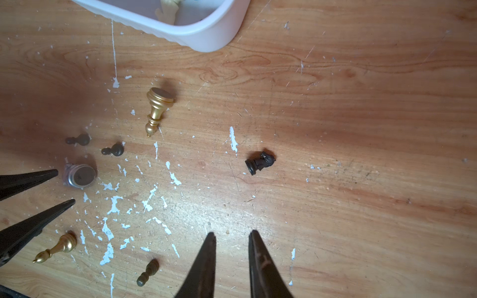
Only counting the approach direction, the black knight at pixel column 260, row 162 is forward of the fingertip plane by 3.7 in.
The black knight at pixel column 260, row 162 is positioned to the gripper's right.
